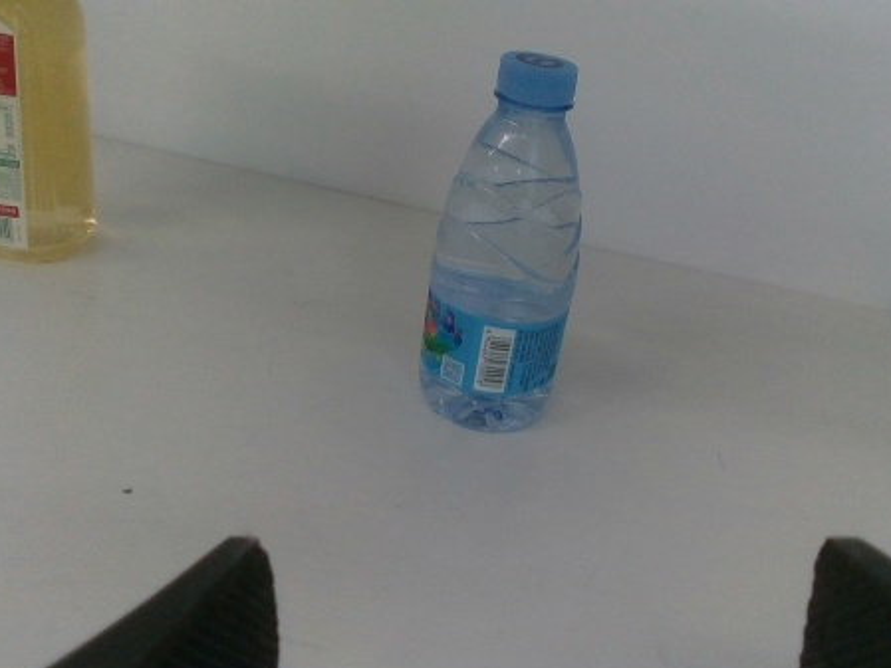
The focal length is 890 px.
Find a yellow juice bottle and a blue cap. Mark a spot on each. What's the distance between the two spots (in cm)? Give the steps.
Yellow juice bottle: at (4, 46), depth ≈ 41.8 cm
Blue cap: at (536, 76), depth ≈ 34.9 cm
Difference in the image plane ≈ 24.6 cm
Depth difference = 41.8 - 34.9 = 6.9 cm
Distance = √(difference in the image plane² + depth difference²) = √(24.6² + 6.9²) = 25.5 cm
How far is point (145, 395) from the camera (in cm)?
39.9
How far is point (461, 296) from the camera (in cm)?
39.1
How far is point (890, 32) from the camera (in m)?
0.545
